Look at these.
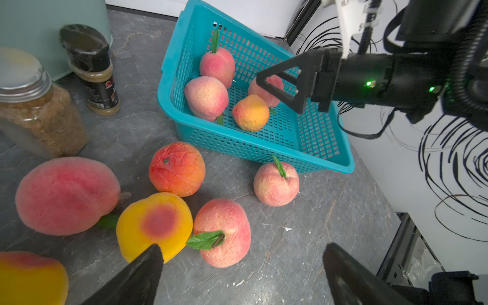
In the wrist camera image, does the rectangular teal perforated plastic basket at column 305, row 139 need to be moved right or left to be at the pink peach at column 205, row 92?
left
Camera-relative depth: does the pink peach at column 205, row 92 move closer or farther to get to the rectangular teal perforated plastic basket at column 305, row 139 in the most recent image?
farther
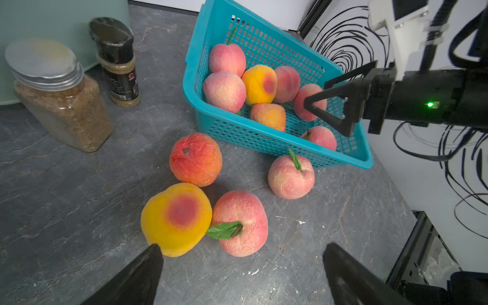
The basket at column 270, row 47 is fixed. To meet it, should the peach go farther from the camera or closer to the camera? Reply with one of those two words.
farther
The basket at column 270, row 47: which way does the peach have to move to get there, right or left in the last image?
right
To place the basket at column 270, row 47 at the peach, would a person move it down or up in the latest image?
down
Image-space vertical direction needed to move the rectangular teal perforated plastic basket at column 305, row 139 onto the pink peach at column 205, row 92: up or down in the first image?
up
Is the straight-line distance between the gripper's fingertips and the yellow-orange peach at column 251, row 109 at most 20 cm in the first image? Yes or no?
no
